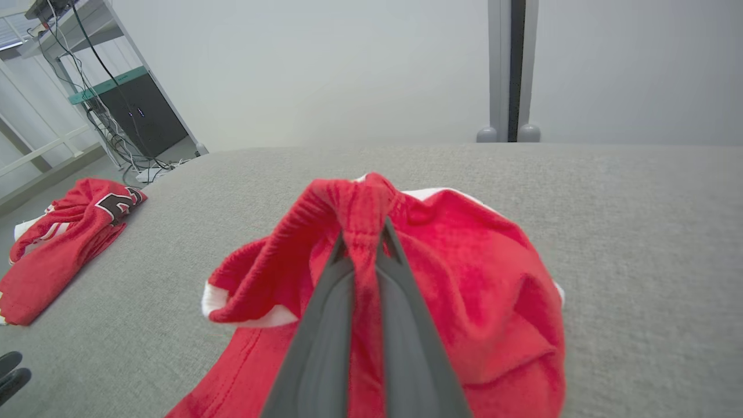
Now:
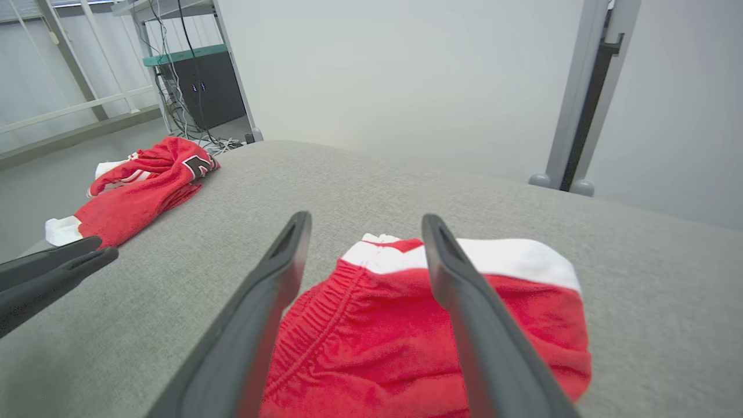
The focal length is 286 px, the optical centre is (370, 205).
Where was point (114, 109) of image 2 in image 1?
[55, 157]
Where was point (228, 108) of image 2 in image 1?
[172, 129]
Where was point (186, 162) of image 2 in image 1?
[99, 204]
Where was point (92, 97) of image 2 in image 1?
[27, 150]
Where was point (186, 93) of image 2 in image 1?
[122, 124]
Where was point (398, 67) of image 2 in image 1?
[320, 48]
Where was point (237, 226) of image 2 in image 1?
[158, 261]
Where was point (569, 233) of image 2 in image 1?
[499, 189]
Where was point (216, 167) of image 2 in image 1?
[141, 200]
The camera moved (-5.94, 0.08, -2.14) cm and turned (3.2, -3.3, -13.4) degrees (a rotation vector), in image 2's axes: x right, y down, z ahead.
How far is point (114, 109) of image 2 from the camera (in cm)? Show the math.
In image 1: (55, 157)
Lens distortion: too large to triangulate
Estimated depth ≈ 205.3 cm
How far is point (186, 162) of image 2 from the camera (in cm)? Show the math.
In image 1: (99, 204)
Lens distortion: too large to triangulate
Estimated depth ≈ 39.2 cm
